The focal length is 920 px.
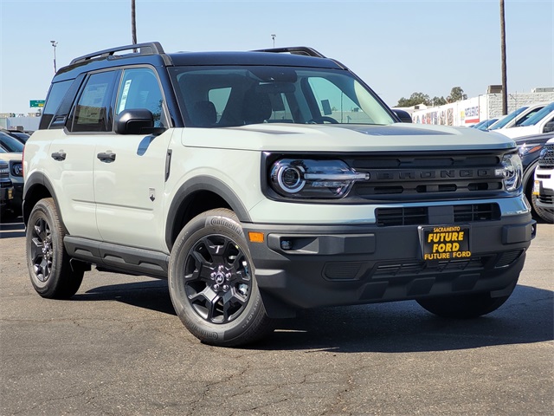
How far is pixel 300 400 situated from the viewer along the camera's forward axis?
437cm

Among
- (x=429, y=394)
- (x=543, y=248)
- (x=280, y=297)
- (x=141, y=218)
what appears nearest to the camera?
(x=429, y=394)

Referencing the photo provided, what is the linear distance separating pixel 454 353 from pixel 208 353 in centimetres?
143

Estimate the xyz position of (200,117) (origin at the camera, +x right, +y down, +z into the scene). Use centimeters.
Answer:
(-51, -61, 618)

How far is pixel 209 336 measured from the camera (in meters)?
5.56

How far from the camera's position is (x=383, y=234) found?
5113 mm

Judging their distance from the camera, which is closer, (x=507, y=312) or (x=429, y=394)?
(x=429, y=394)

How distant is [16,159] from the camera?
16625 mm

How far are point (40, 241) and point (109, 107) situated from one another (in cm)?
163

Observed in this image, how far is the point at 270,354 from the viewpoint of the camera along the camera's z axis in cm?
537

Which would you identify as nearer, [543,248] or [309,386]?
[309,386]

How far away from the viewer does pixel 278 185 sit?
519cm

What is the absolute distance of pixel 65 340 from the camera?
19.6ft

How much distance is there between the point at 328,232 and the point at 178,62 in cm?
212

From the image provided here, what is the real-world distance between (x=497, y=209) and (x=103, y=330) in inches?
108

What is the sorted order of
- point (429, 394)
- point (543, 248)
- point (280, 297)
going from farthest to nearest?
point (543, 248) → point (280, 297) → point (429, 394)

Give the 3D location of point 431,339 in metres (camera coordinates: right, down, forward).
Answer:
(0.95, 0.81, 5.71)

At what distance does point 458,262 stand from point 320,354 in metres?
0.97

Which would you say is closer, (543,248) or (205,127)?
(205,127)

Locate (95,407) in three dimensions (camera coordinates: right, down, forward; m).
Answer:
(-0.86, 0.94, 4.36)

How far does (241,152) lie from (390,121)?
73.5 inches

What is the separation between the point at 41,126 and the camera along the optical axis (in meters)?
8.23

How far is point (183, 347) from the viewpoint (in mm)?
5625
